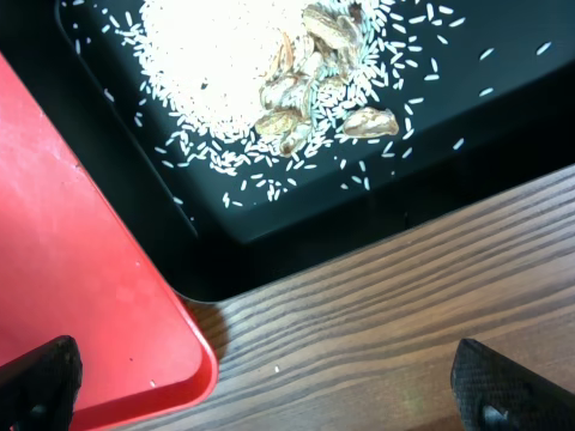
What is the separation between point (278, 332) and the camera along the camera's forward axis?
0.270 metres

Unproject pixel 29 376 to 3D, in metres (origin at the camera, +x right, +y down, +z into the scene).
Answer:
(-0.050, 0.031, 0.072)

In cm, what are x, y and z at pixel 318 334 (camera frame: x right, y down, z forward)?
(2.1, 8.2, 26.8)

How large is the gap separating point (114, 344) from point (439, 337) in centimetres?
23.1

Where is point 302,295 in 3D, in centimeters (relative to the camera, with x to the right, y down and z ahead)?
(0.9, 5.2, 25.5)

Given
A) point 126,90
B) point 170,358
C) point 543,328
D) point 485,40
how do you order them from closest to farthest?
point 485,40 → point 126,90 → point 543,328 → point 170,358

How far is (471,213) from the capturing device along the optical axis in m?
0.224

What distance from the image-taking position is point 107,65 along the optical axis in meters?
0.199

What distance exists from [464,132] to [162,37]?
16.0cm

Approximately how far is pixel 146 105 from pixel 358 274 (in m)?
0.159

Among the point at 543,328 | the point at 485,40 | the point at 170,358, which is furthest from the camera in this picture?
the point at 170,358

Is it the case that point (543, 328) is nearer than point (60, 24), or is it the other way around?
point (60, 24)

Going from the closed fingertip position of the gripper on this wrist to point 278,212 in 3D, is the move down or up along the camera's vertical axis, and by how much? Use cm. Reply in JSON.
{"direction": "up", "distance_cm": 3.6}

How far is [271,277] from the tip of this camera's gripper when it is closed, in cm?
11.5

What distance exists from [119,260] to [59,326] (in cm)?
8.5

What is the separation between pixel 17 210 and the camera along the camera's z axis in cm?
24.1

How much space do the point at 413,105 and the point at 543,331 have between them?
0.563 ft

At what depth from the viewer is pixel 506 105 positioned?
196 mm

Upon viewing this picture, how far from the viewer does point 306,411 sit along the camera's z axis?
0.988 ft

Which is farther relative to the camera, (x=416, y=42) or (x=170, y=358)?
(x=170, y=358)

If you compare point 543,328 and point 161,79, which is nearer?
point 161,79

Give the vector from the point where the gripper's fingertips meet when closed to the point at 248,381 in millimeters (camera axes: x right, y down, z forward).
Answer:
(-24, 91, 197)

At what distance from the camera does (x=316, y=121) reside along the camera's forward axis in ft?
0.666

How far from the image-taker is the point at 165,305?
264 millimetres

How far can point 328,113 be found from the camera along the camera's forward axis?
0.660 ft

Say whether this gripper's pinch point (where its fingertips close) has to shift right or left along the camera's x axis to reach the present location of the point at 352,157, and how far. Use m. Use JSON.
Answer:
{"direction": "right", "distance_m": 0.040}

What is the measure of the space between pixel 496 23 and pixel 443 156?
64 millimetres
